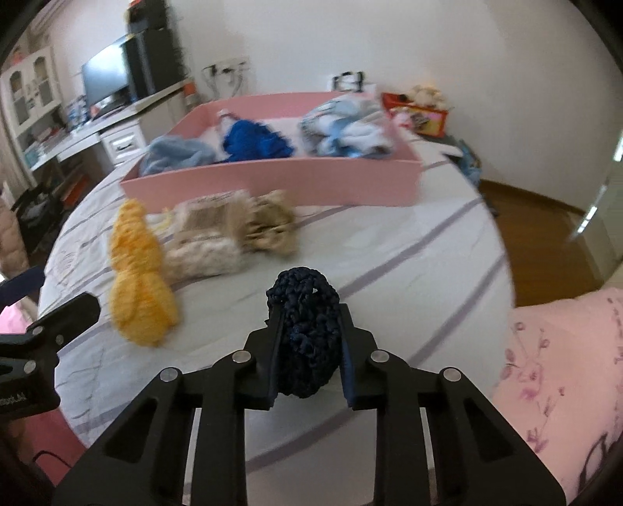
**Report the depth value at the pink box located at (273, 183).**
18.3 centimeters or so.

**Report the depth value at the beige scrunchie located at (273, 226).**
15.8 centimeters or so.

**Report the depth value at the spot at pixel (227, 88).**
106.6 centimeters or so.

